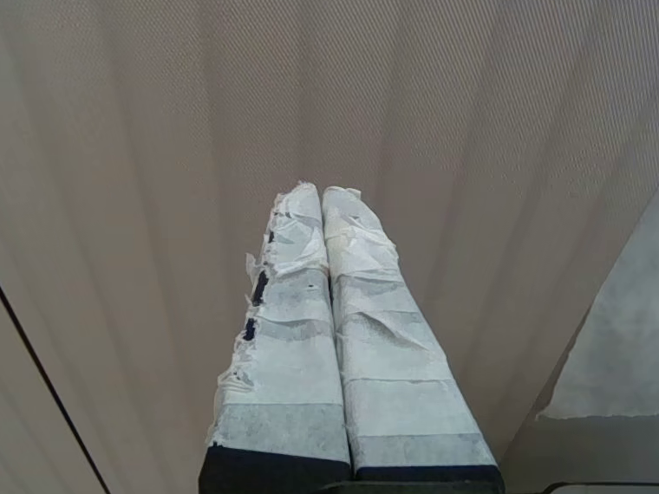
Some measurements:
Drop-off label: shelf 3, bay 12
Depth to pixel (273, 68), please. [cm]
26.3
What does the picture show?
Two gripper fingers wrapped in worn whitish tape point toward a brownish-grey surface with faint stripes.
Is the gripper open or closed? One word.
Closed
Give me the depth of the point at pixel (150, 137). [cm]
28.0
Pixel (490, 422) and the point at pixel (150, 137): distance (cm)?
40.5
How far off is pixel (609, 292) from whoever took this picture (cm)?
43.4
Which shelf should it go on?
It should go on shelf 3.
